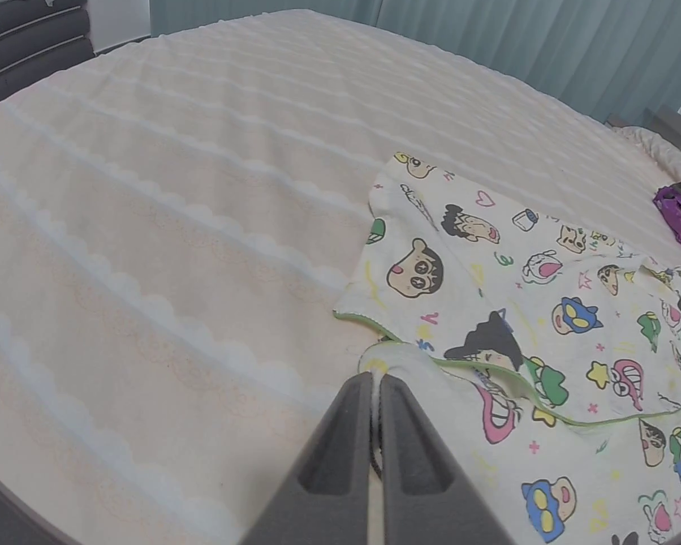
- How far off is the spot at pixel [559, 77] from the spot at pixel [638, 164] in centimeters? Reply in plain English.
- They're about 75.0 cm apart.
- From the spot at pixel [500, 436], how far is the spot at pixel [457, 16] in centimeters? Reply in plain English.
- Just about 156.3 cm.
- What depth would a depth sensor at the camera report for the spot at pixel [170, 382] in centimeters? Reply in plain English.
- Approximately 14.5 cm.
